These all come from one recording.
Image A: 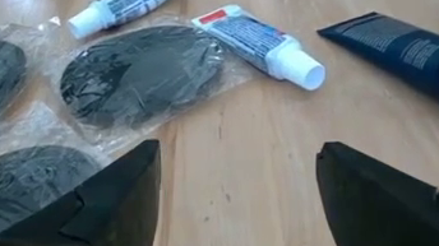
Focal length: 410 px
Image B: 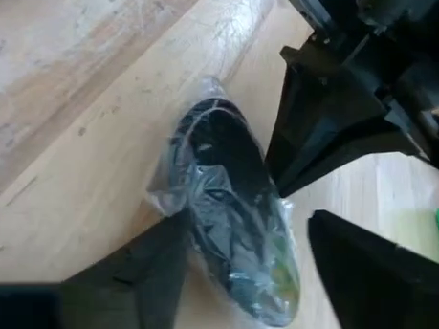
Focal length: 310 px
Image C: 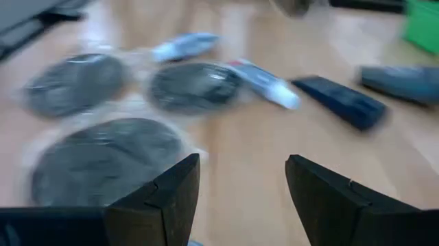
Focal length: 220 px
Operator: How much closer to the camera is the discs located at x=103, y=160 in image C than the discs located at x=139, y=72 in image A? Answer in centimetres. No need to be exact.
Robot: 8
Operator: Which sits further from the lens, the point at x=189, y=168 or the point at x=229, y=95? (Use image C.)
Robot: point at x=229, y=95
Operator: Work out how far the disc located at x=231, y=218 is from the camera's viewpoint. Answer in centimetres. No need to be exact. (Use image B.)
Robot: 11
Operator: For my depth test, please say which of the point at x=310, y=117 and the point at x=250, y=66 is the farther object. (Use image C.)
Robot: point at x=250, y=66
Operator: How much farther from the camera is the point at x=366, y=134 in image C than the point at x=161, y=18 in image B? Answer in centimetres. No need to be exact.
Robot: 7
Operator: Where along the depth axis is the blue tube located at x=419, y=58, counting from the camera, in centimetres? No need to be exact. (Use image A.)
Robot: 21
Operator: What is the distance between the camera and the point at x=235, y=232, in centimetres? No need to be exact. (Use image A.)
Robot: 18
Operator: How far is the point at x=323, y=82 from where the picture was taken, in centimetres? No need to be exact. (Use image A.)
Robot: 24
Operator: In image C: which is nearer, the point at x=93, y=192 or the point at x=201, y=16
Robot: point at x=93, y=192
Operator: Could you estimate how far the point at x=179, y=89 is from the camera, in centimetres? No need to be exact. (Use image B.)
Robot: 14
